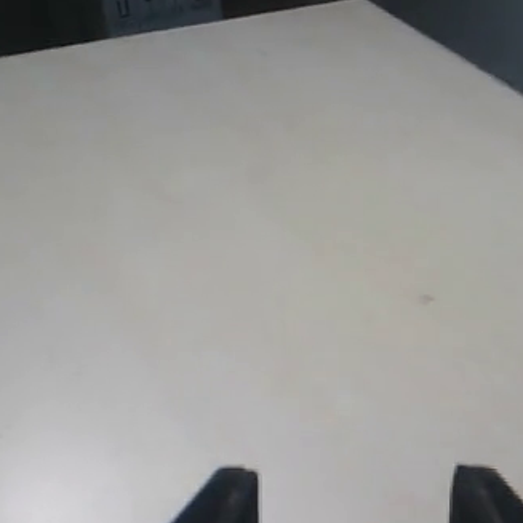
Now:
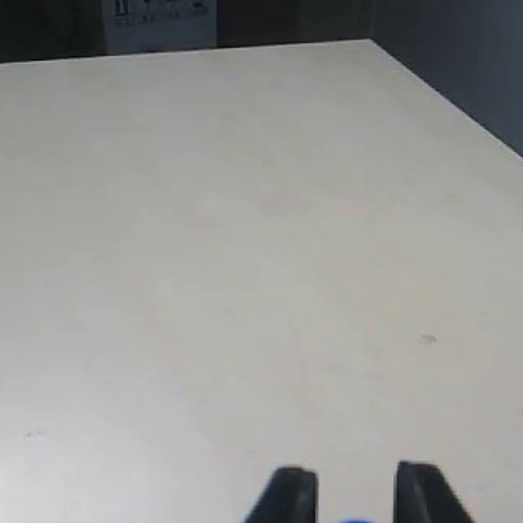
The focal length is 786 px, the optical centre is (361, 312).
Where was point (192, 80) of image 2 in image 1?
[175, 58]
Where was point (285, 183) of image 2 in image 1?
[272, 151]
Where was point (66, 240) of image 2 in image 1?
[36, 230]
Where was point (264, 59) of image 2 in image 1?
[252, 30]
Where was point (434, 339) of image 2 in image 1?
[434, 299]
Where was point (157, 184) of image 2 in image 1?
[135, 165]
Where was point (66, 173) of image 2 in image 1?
[39, 163]
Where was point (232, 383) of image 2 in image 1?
[210, 364]
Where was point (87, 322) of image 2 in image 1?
[54, 312]
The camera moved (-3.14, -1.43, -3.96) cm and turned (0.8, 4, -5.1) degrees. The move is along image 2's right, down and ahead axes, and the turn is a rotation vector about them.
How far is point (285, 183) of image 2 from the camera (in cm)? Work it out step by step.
Same point in image 1: (272, 151)
Lens distortion: small
Corrected for the turn = (272, 151) rotated by (-0.8, -4, 5.1) degrees = (231, 151)
Parallax in x = 231 - 285 = -54 px
Pixels from centre = 231 - 361 = -130 px
Depth = (focal length · move right - pixels from centre · move ahead) / parallax = (786 · (-3.14) - (-130) · (-3.96)) / (-54) = (-2468.04 - 514.8) / (-54) = -2982.84 / (-54) = 55.2 cm
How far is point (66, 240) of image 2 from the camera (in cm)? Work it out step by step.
Same point in image 1: (36, 230)
Lens distortion: small
Corrected for the turn = (36, 230) rotated by (-0.8, -4, 5.1) degrees = (-21, 207)
Parallax in x = -21 - 66 = -87 px
Pixels from centre = -21 - 361 = -382 px
Depth = (focal length · move right - pixels from centre · move ahead) / parallax = (786 · (-3.14) - (-382) · (-3.96)) / (-87) = (-2468.04 - 1512.72) / (-87) = -3980.76 / (-87) = 45.8 cm
